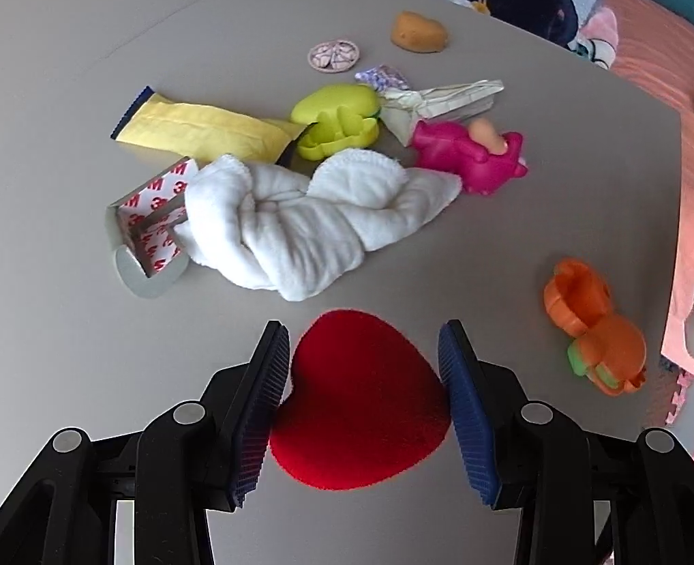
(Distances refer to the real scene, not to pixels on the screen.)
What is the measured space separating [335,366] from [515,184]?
191 mm

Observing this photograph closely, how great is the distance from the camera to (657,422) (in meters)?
0.838

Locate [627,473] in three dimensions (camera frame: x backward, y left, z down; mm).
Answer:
(-63, -54, 39)

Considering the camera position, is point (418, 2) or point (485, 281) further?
point (418, 2)

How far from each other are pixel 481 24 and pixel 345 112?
22.3 centimetres

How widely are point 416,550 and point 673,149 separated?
0.354m

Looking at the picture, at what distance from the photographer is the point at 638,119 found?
10.99 inches

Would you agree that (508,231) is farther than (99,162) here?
No

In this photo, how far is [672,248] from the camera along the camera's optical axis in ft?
0.723

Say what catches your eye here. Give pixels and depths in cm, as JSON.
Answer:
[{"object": "crumpled paper wrapper", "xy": [446, 99], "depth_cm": 22.7}, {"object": "white towel", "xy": [309, 222], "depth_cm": 17.6}, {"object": "tape backing strip", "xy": [152, 222], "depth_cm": 19.6}, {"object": "grey table", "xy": [22, 147], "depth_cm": 25.6}, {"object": "yellow pouch", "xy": [200, 126], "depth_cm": 22.6}]

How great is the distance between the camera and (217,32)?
31.9cm

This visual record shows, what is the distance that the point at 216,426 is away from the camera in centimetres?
7.9

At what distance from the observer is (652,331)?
19.5cm

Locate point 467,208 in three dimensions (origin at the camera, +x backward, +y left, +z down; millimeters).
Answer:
(-230, -68, -41)

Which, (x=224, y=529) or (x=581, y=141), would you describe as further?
(x=581, y=141)

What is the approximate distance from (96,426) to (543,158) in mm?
306

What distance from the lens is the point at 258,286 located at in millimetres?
171

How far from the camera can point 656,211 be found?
234 mm
